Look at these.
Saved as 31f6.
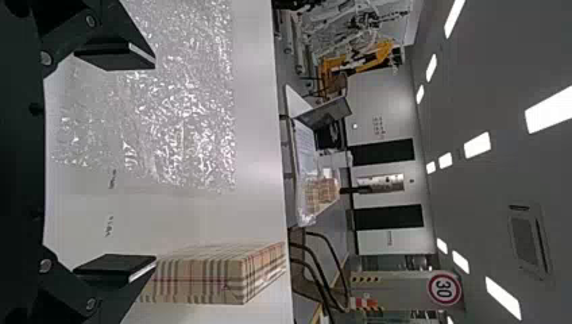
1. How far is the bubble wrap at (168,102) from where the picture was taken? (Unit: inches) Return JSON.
{"answer_in": 11.3}
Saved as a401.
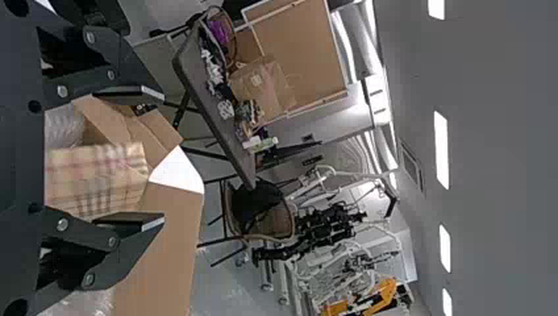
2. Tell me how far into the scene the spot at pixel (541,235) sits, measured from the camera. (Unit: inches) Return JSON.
{"answer_in": 101.5}
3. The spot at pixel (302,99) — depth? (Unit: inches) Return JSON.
{"answer_in": 150.4}
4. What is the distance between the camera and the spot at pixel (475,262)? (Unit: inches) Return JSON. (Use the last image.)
{"answer_in": 167.6}
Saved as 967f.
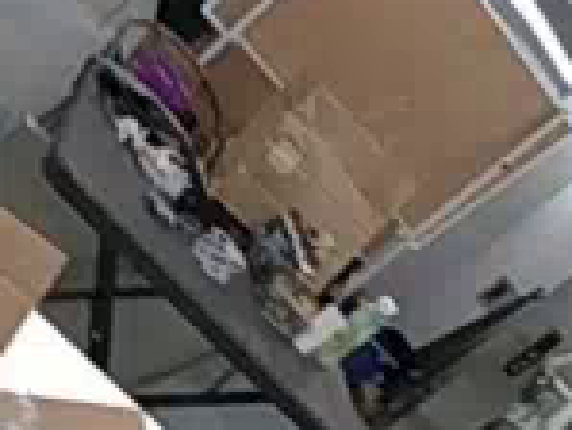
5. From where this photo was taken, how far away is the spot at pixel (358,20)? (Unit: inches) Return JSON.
{"answer_in": 136.7}
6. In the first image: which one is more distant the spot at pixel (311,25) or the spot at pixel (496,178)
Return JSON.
{"answer": "spot at pixel (311,25)"}
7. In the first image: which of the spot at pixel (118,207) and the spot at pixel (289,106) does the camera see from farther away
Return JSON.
{"answer": "spot at pixel (289,106)"}
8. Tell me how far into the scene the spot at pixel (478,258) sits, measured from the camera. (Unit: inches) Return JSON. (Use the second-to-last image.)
{"answer_in": 162.8}
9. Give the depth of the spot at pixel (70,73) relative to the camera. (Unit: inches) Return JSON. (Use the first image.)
{"answer_in": 8.1}
